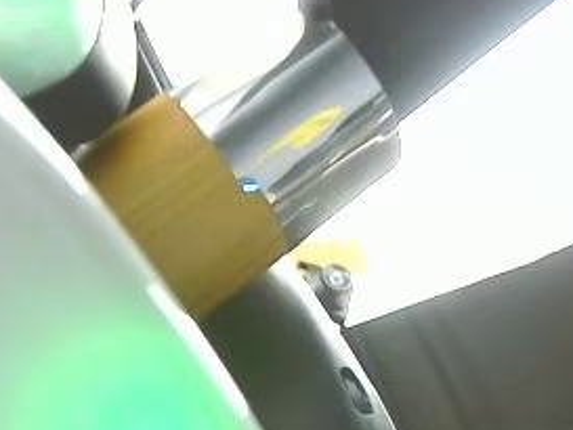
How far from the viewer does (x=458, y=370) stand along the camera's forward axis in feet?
7.265

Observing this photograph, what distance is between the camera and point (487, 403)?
213.9cm

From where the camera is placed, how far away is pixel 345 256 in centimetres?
46.8

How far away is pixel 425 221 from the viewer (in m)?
0.754

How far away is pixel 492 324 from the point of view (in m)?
2.251

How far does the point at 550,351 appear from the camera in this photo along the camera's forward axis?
2146 millimetres

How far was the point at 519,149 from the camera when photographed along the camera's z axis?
0.691 metres

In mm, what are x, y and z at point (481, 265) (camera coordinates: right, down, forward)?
(233, 61, 831)

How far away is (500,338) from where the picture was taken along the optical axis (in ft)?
7.284

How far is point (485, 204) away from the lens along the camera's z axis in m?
0.744
